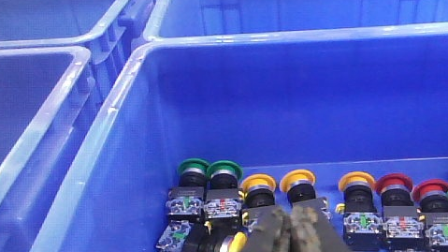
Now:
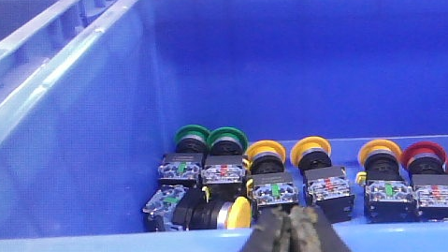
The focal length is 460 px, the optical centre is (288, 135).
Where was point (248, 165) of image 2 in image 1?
[243, 196]
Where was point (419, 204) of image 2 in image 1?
[388, 235]
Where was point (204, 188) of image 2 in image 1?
[206, 223]
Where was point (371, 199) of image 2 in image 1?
[348, 230]
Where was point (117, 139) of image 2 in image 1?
[133, 194]
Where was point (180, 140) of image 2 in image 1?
[183, 173]
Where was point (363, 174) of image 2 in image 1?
[342, 205]
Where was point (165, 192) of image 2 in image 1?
[173, 228]
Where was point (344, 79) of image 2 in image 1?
[326, 115]
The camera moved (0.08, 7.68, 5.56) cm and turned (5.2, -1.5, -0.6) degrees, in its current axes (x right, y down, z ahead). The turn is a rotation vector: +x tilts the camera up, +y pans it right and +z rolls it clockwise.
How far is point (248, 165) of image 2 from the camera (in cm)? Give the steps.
In image 1: (243, 196)
Lens distortion: small
Without the rotation = (243, 196) rotated by (-5.2, 1.5, 0.6) degrees = (254, 239)
Shift in y = 239 - 165 = 74 px
Pixels from centre = 239 - 135 = 104 px
Depth = (focal length * move down - pixels from centre * move ahead) / shift = (460 * 7.68 - 104 * 5.56) / 74 = (3532.8 - 578.24) / 74 = 2954.56 / 74 = 39.9 cm
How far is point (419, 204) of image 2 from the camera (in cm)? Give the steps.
In image 1: (388, 235)
Lens distortion: small
Without the rotation = (388, 235) rotated by (-5.2, 1.5, 0.6) degrees = (402, 282)
Shift in y = 282 - 204 = 78 px
Pixels from centre = 282 - 135 = 147 px
Depth = (focal length * move down - pixels from centre * move ahead) / shift = (460 * 7.68 - 147 * 5.56) / 78 = (3532.8 - 817.32) / 78 = 2715.48 / 78 = 34.8 cm
